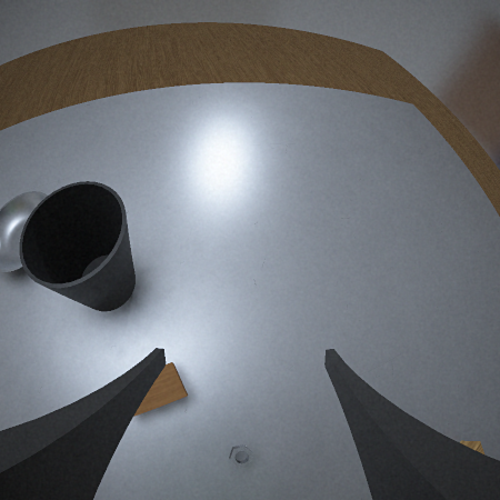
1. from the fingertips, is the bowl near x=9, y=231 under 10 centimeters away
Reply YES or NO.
NO.
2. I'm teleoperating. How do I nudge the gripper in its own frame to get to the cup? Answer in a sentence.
The gripper-frame move from the fingertips to the cup is 16.9 centimeters left, 5.4 centimeters up and 10.5 centimeters forward.
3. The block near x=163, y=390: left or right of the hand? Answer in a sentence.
In this image, the block near x=163, y=390 sits on the gripper's left.
